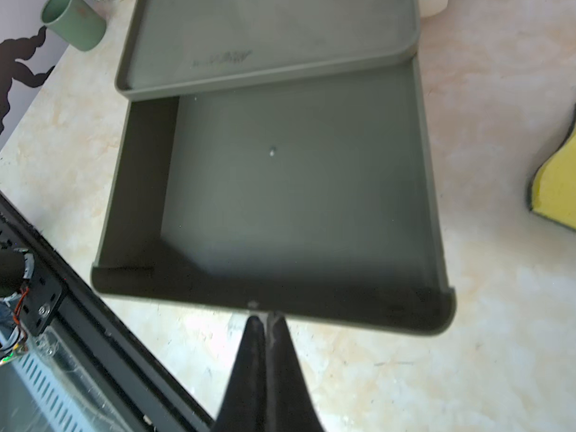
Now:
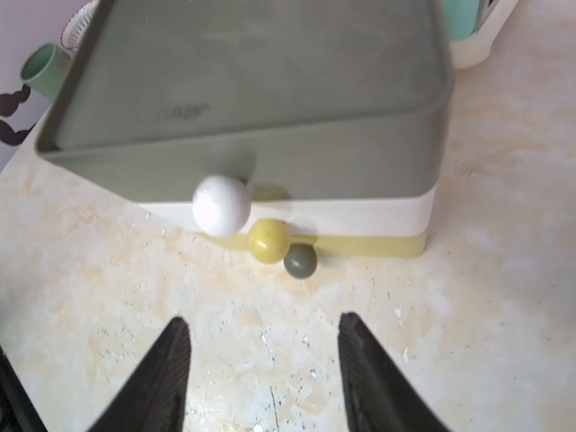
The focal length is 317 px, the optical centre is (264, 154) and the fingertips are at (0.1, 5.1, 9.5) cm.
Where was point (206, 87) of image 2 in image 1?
[235, 34]
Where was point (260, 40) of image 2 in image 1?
out of view
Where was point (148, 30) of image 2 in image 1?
out of view
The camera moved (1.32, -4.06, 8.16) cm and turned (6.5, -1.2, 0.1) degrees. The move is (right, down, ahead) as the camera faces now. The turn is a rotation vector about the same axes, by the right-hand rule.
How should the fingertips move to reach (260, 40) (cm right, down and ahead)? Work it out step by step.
In image 1: out of view, so can't triangulate
Depth ≈ 14.8 cm
Right of the camera ≈ -0.2 cm
Down from the camera ≈ -5.0 cm
Offset = (right, down, depth) - fingertips = (-0.2, -5.0, 14.8) - (0.1, 5.1, 9.5) = (-0.3, -10.1, 5.3) cm
Is that point where the fingertips would close? no
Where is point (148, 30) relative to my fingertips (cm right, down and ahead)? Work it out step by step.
In image 1: out of view, so can't triangulate
Depth ≈ 18.3 cm
Right of the camera ≈ -6.7 cm
Down from the camera ≈ -6.7 cm
Offset = (right, down, depth) - fingertips = (-6.7, -6.7, 18.3) - (0.1, 5.1, 9.5) = (-6.8, -11.8, 8.8) cm
Is that point where the fingertips would close? no
